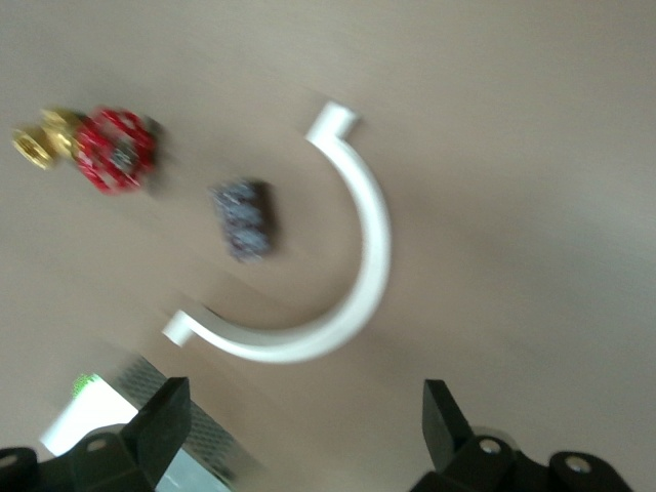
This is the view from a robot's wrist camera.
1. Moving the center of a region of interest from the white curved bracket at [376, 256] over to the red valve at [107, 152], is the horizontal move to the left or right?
Left
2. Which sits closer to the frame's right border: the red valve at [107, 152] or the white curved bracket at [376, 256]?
The white curved bracket
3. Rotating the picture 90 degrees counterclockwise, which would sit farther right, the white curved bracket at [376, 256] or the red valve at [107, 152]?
The white curved bracket
